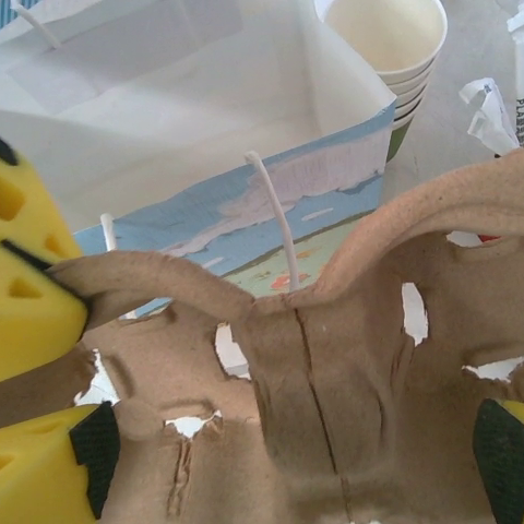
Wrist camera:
Question: Do you know how far the fingertips are from the gift bag at pixel (137, 117)? Give it in millimetres.
Answer: 256 mm

